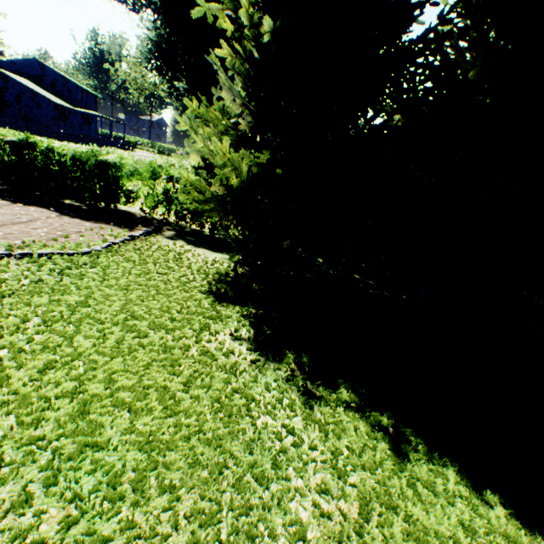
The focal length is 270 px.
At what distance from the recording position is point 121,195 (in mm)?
9469

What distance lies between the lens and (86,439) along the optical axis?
2.35m

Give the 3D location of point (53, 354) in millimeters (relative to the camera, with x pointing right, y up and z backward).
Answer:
(-2543, -963, -3160)

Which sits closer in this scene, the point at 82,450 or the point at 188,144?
the point at 82,450

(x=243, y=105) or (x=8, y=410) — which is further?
(x=243, y=105)

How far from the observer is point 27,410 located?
2.46 metres

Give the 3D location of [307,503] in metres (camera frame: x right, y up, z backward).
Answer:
(0.30, -1.96, -2.30)

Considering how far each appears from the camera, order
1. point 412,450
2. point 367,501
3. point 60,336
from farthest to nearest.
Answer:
point 60,336 → point 412,450 → point 367,501

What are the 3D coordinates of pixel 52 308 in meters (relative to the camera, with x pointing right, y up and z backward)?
(-3.11, -0.51, -3.85)

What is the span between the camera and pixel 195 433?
2.61 meters

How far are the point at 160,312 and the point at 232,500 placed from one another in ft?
9.51

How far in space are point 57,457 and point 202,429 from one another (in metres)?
1.16

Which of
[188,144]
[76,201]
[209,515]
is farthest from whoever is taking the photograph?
[76,201]

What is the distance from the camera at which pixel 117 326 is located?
3.82 meters

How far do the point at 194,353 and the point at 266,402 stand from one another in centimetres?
118

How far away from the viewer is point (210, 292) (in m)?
5.43

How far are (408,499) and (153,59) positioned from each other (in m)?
32.1

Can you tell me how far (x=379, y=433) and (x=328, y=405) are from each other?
0.61 m

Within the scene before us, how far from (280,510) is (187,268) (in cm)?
494

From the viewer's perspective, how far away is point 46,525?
1838mm

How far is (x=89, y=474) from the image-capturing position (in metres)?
2.15

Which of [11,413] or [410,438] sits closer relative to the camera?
[11,413]

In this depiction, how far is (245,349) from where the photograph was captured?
402 cm
